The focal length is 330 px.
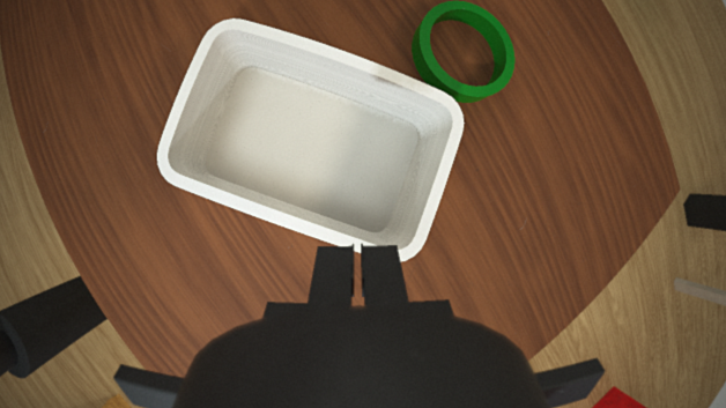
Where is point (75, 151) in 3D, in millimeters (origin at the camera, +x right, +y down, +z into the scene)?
(-281, -51, 237)

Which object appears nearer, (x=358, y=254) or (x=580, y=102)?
(x=358, y=254)

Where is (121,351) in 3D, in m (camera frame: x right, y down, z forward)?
(-0.974, 0.600, 1.005)

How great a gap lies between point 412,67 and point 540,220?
19.6 cm

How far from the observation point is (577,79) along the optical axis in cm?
30.5

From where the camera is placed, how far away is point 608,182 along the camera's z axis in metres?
0.32

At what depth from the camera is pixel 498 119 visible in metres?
0.29

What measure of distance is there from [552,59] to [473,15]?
0.11 m

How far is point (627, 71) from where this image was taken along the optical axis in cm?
31.7

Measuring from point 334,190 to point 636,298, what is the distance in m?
1.94

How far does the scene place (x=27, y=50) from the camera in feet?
0.70

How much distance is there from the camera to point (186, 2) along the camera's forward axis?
0.803 feet

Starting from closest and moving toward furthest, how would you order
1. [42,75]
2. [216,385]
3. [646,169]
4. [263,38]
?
[216,385]
[263,38]
[42,75]
[646,169]

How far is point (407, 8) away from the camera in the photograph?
0.899ft

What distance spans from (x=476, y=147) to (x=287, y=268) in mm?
201

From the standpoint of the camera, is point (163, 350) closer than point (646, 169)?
Yes

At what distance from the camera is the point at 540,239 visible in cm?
30.7
